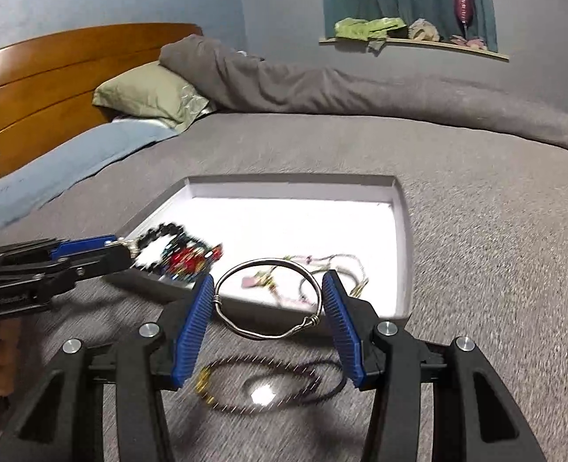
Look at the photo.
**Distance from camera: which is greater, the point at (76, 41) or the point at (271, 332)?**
point at (76, 41)

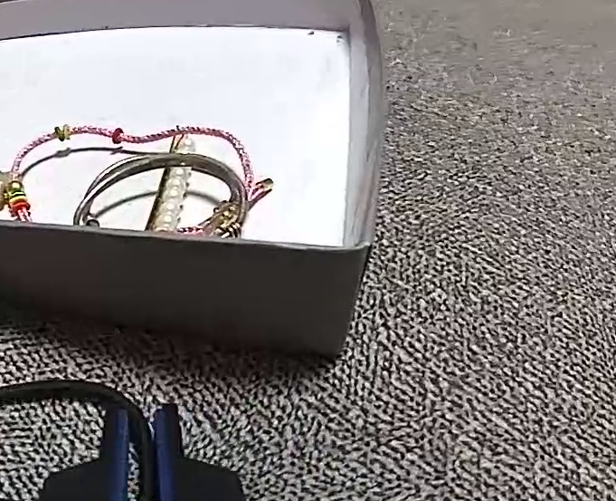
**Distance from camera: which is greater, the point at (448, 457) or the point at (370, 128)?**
point at (370, 128)

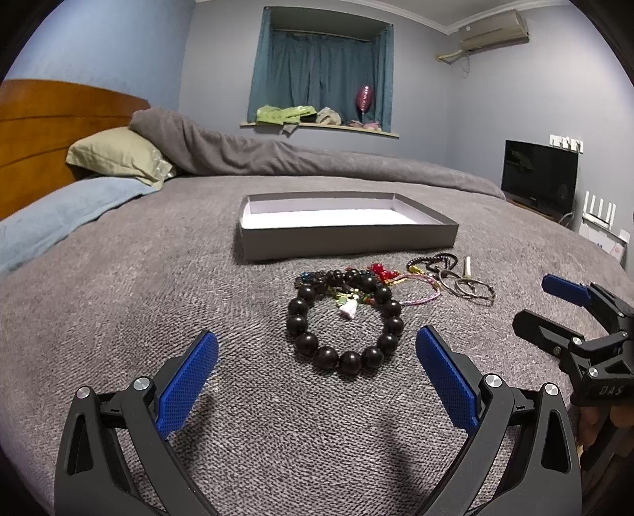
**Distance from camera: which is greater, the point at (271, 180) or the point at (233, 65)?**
point at (233, 65)

